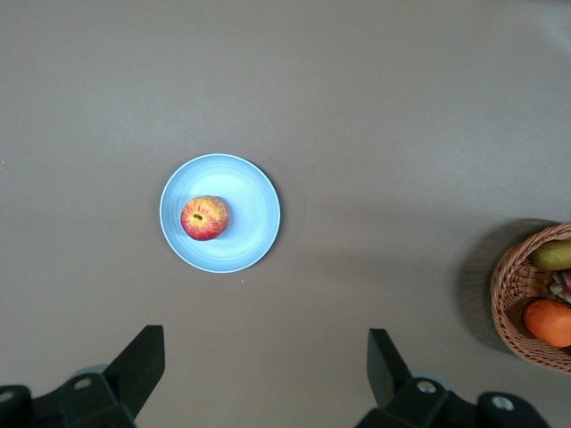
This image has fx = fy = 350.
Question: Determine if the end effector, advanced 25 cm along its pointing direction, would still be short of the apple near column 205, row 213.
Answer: Yes.

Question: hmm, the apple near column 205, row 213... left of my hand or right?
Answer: Left.

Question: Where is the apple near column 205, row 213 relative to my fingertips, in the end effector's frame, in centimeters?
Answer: 11.7 cm to the left / 3.6 cm up / 37.1 cm forward.

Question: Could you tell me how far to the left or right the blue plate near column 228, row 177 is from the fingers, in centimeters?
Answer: 9.0 cm to the left.

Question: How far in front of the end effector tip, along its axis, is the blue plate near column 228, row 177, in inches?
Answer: 16.7 in.

